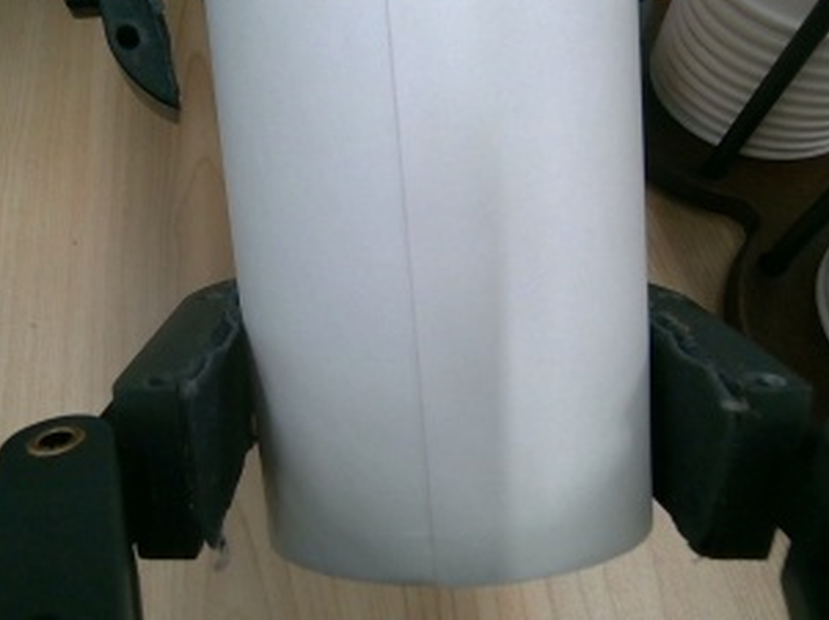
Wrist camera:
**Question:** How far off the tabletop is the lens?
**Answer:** 17.9 cm.

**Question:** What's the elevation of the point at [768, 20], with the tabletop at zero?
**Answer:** 6.0 cm.

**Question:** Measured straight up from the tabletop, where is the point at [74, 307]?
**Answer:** 0.0 cm.

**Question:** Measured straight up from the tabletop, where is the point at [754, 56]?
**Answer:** 4.9 cm.

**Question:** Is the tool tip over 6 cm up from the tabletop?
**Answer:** Yep.

